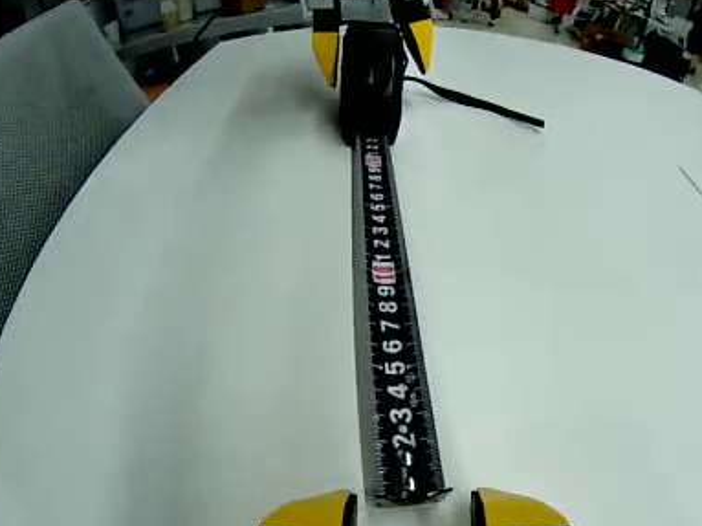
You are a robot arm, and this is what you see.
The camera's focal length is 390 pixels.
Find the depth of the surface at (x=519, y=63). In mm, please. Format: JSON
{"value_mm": 464}
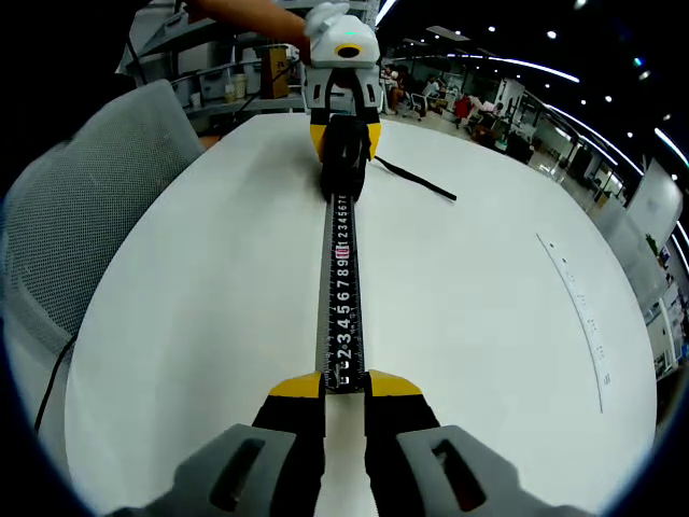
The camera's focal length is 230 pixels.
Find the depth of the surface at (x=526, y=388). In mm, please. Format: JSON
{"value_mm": 128}
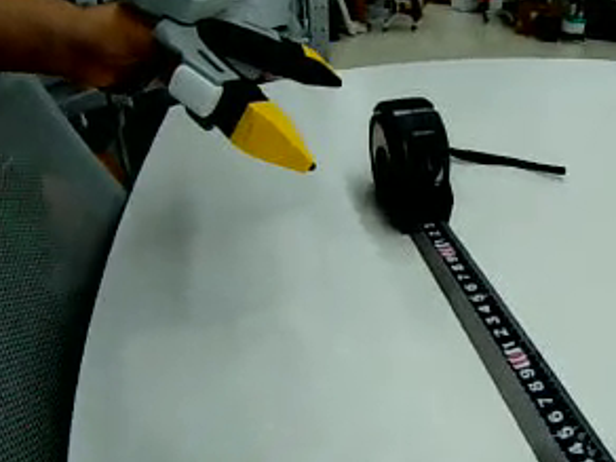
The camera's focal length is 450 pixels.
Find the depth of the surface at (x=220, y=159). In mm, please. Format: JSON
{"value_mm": 489}
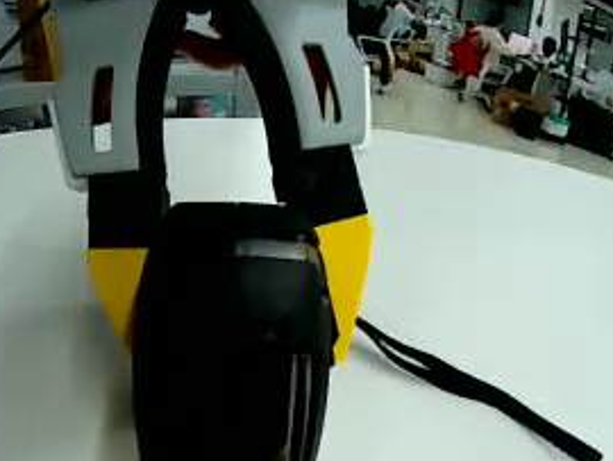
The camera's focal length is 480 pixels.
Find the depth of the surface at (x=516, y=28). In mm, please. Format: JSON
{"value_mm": 5256}
